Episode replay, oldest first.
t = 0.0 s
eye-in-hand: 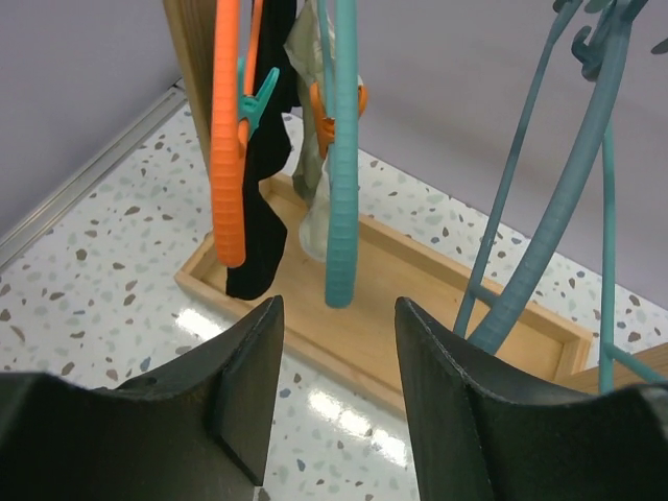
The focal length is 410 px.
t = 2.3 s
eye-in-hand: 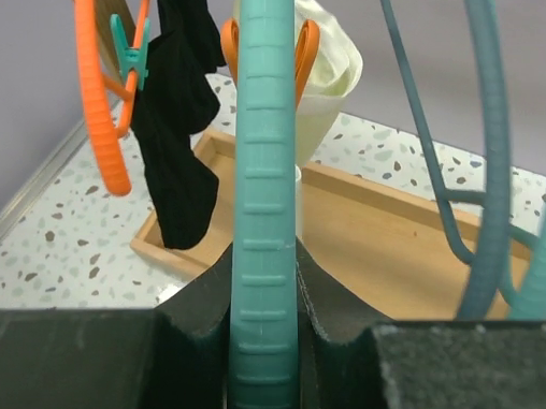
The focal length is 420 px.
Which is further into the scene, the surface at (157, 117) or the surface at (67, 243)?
The surface at (67, 243) is farther.

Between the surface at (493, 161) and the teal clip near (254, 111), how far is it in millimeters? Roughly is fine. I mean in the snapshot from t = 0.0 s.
It comes to 487 millimeters.

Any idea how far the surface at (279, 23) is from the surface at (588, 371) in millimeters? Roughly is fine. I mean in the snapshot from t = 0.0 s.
I get 525 millimeters.

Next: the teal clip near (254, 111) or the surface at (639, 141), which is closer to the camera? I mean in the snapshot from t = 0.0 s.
The teal clip near (254, 111).

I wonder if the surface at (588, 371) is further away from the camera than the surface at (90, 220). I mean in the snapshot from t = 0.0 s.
No.

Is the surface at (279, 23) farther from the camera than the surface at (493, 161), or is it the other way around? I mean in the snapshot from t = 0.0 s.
It's the surface at (493, 161).

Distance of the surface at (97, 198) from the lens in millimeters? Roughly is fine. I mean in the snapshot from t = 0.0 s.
678 millimeters, roughly.

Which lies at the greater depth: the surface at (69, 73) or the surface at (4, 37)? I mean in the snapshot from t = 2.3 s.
The surface at (69, 73) is further.

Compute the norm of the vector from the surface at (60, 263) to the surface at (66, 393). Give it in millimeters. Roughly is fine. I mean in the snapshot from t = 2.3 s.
roughly 727 millimeters

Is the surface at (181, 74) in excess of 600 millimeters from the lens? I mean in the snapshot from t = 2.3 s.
No.

